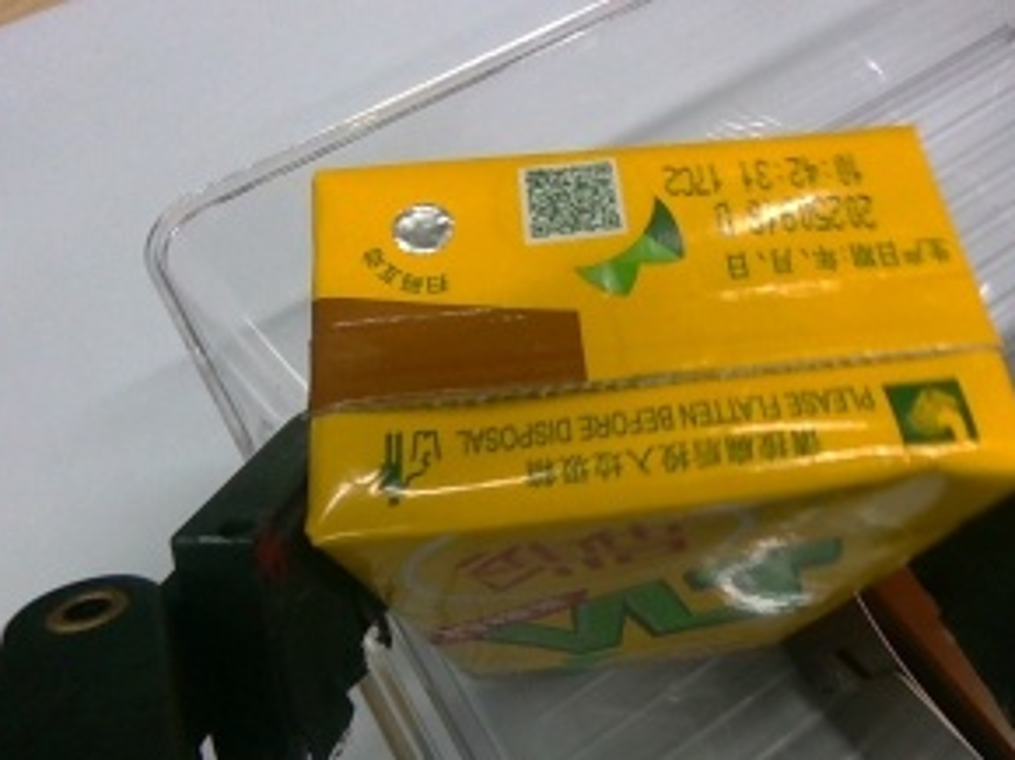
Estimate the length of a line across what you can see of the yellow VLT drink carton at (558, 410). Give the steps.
Physical size ≈ 5.9 cm
Opposite edges: (312, 428), (1007, 378)
Size in the image = √((1007 − 312)² + (428 − 378)²) = 697 px
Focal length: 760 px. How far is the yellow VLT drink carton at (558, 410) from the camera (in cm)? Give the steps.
Depth = focal length × physical size ÷ size in the image = 760 × 5.9 ÷ 697 = 6.4 cm
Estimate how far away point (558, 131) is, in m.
0.231
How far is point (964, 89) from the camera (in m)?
0.233
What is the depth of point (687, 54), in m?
0.243
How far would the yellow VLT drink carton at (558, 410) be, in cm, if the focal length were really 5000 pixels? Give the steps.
Depth = focal length × physical size ÷ size in the image = 5000 × 5.9 ÷ 697 = 42.3 cm
